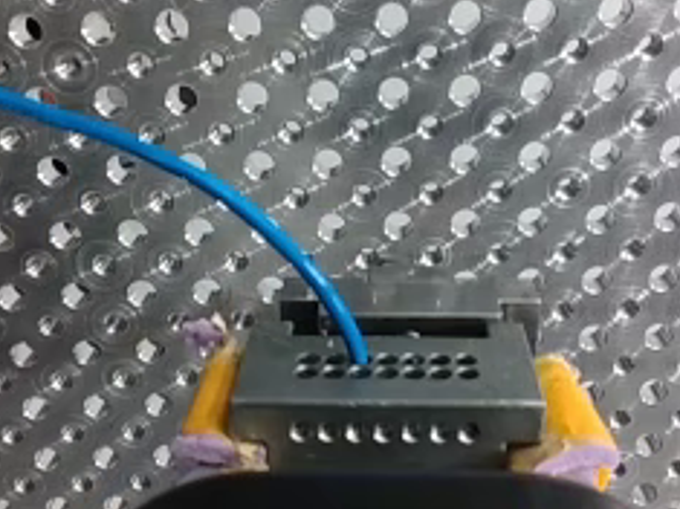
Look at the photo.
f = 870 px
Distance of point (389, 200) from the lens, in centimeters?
Looks like 25.6 cm.

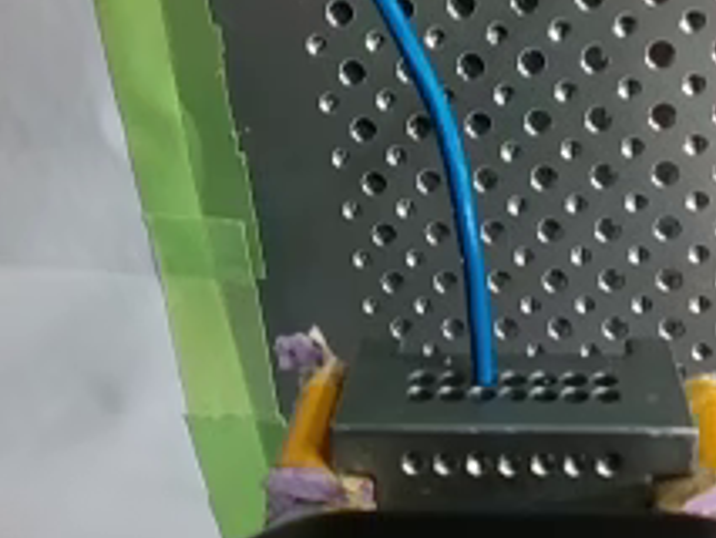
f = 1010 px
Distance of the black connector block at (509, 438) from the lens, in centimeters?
Looks like 12.0 cm.

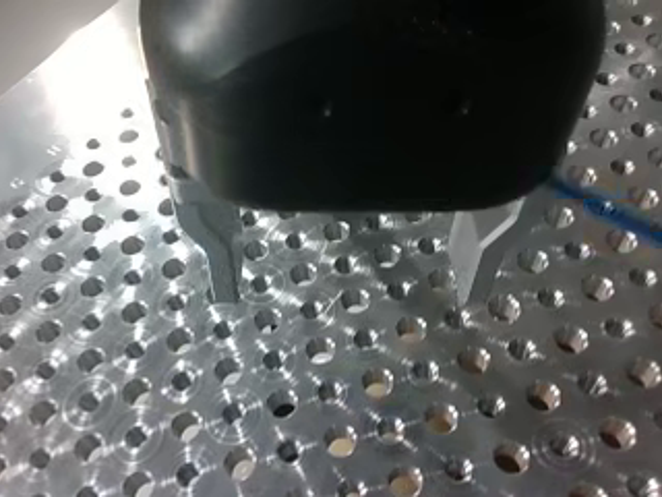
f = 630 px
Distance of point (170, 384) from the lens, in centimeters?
Looks like 18.7 cm.

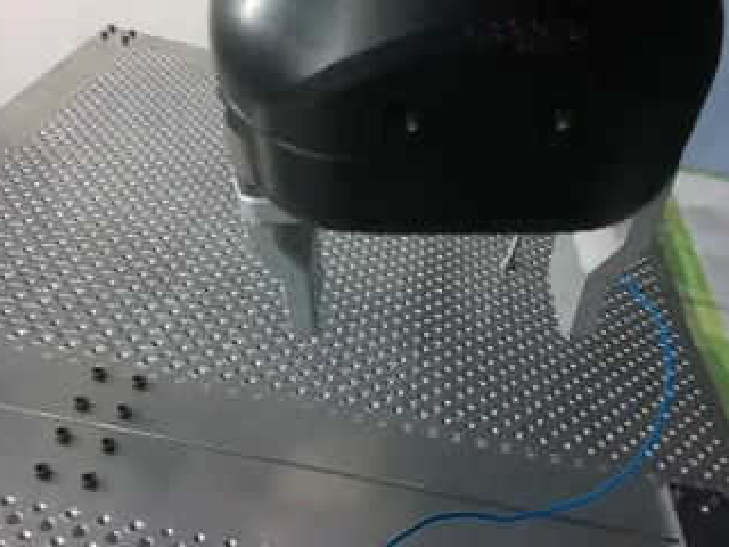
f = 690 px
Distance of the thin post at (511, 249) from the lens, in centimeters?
Looks like 74.2 cm.

